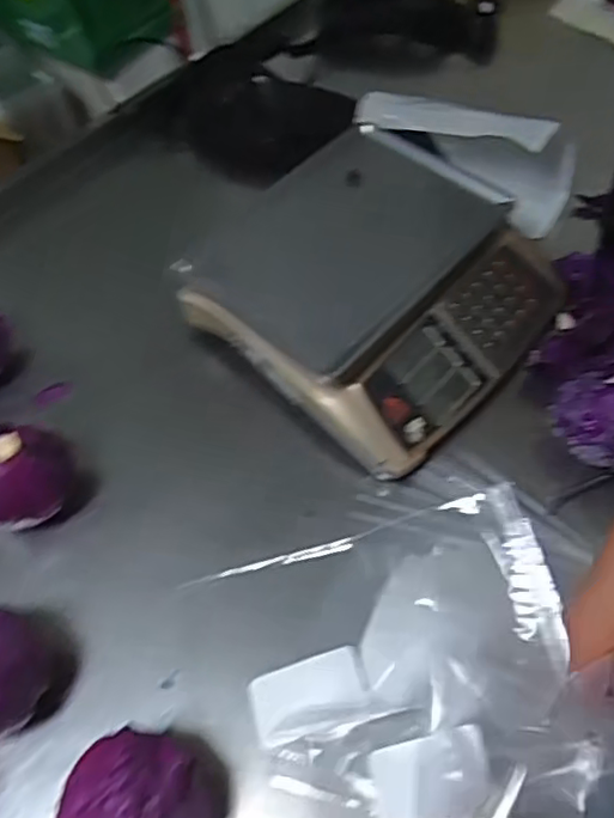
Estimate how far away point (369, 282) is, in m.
0.767
